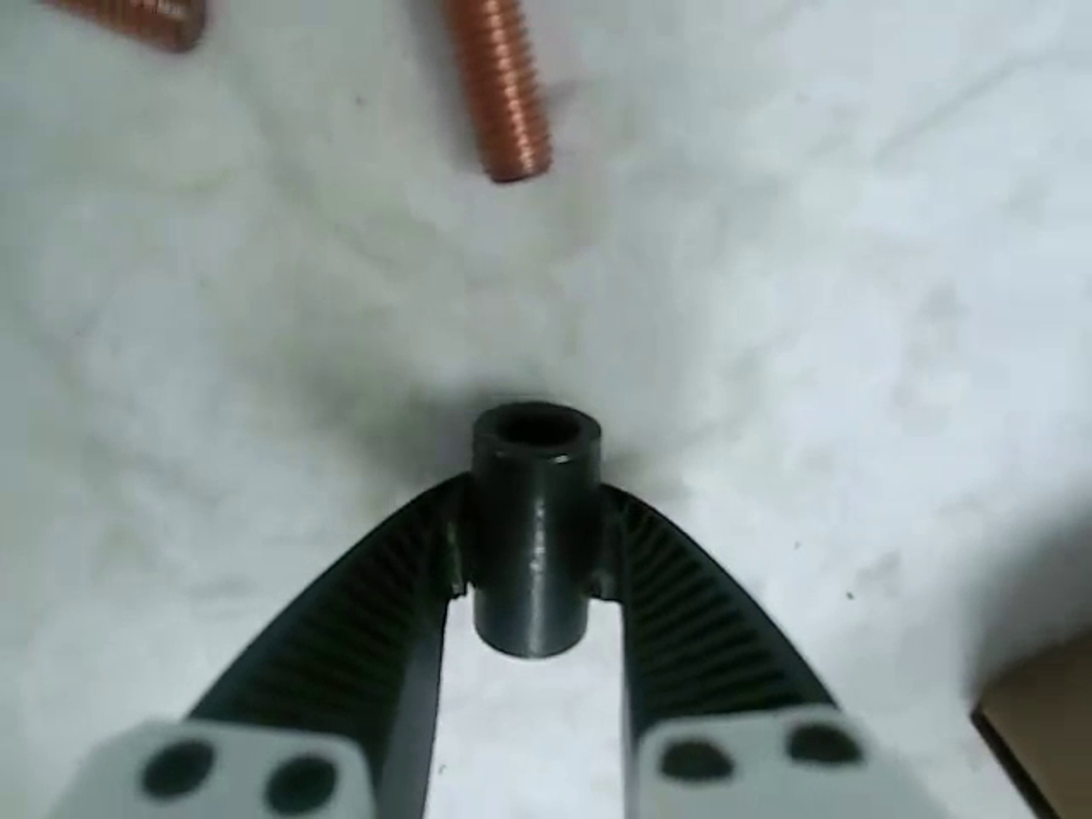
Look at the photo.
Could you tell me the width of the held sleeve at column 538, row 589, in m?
0.023
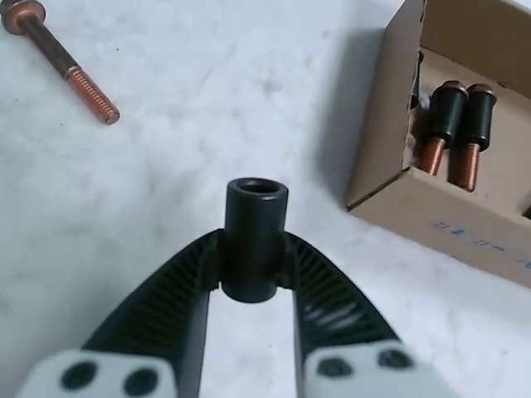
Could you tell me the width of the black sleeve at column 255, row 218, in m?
0.019
